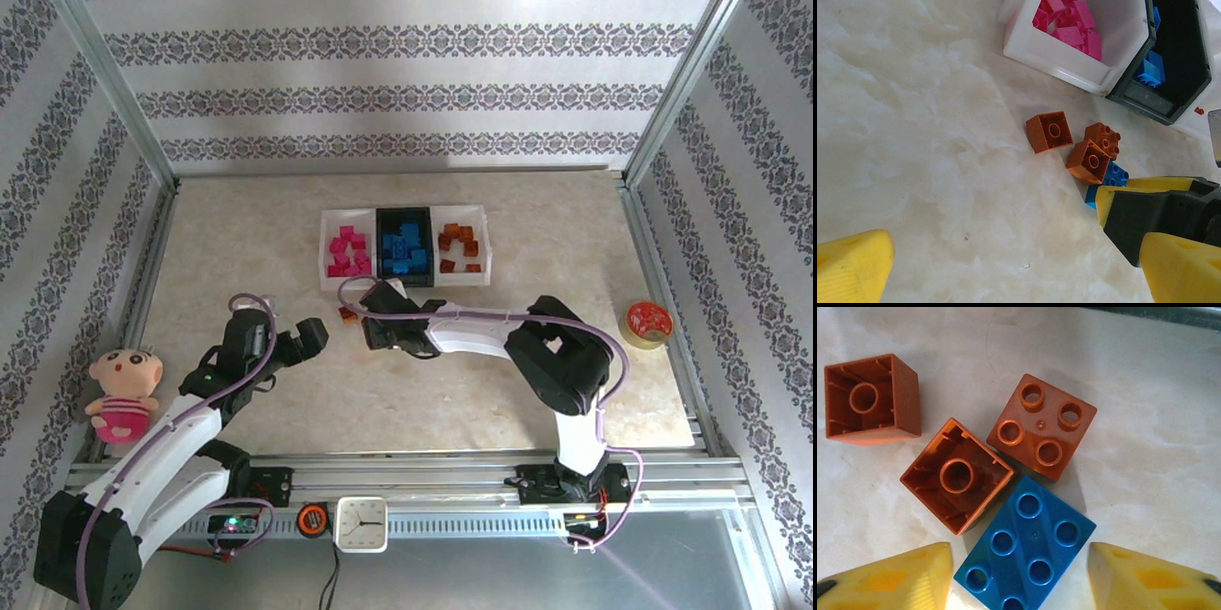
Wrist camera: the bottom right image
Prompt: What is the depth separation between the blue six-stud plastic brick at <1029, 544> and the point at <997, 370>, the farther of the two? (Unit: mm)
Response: ~29 mm

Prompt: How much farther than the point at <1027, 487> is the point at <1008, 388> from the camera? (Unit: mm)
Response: ~26 mm

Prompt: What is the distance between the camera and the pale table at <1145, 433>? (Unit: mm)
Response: ~106 mm

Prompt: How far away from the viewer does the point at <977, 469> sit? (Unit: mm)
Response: ~101 mm

